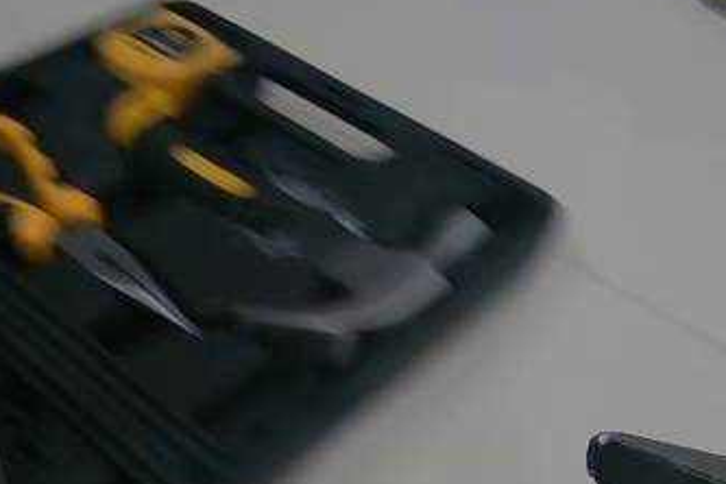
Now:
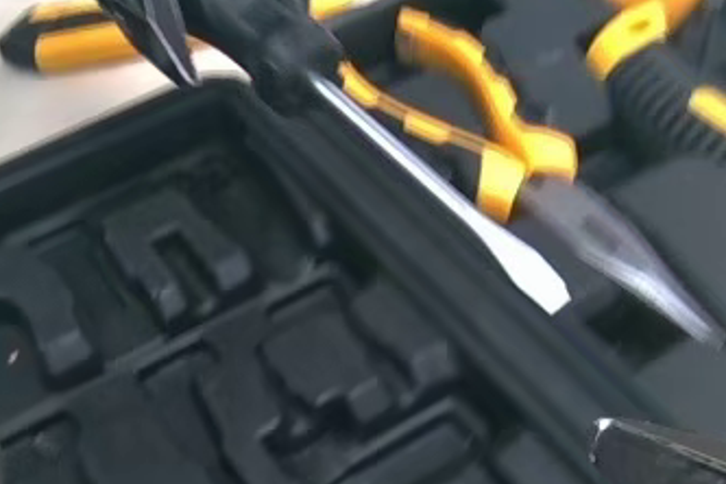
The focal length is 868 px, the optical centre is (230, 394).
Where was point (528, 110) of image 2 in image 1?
[62, 175]
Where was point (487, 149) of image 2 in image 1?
[24, 206]
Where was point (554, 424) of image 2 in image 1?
[67, 406]
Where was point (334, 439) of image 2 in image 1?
out of view
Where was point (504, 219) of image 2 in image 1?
[43, 258]
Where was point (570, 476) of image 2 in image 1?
[82, 441]
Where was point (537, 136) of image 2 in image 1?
[64, 193]
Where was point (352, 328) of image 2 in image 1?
out of view
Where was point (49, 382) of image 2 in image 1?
out of view
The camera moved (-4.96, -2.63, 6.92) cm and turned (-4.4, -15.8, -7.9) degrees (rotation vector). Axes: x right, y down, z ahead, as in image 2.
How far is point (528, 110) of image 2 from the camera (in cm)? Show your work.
Match in image 1: (62, 175)
Lens distortion: small
Corrected for the turn = (62, 175) rotated by (4.4, 15.8, 7.9) degrees = (339, 100)
Parallax in x = 339 - 528 = -189 px
Pixels from centre = 339 - 230 = 109 px
Depth = (focal length × move right - pixels from centre × move ahead) / parallax = (868 × (-4.96) - 109 × 6.92) / (-189) = (-4305.28 - 754.28) / (-189) = -5059.56 / (-189) = 26.8 cm
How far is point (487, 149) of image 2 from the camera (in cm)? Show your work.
Match in image 1: (24, 206)
Lens distortion: small
Corrected for the turn = (24, 206) rotated by (4.4, 15.8, 7.9) degrees = (297, 130)
Parallax in x = 297 - 487 = -190 px
Pixels from centre = 297 - 230 = 67 px
Depth = (focal length × move right - pixels from centre × move ahead) / parallax = (868 × (-4.96) - 67 × 6.92) / (-190) = (-4305.28 - 463.64) / (-190) = -4768.92 / (-190) = 25.1 cm
